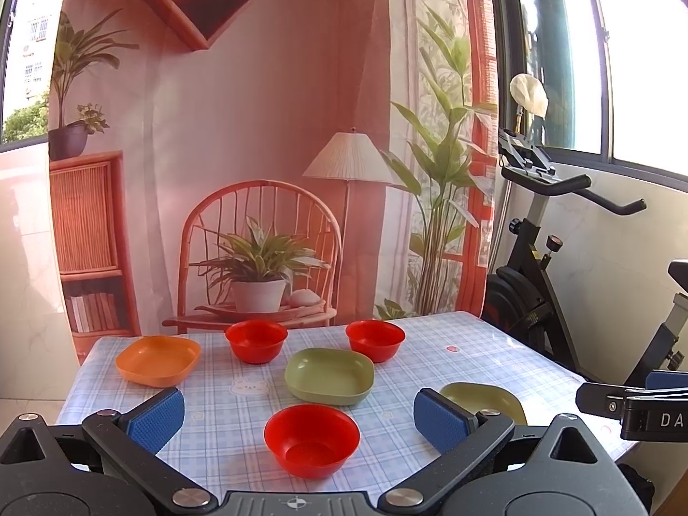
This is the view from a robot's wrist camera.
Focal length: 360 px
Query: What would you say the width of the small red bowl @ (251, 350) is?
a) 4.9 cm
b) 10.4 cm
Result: b
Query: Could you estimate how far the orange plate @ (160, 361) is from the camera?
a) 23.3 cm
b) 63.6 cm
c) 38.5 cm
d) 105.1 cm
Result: b
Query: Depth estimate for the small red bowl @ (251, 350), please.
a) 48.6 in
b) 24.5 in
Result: b
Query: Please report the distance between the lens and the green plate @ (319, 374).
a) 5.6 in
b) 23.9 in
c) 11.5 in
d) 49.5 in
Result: b
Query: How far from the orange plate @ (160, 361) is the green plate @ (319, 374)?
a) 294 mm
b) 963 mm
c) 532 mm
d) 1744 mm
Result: a
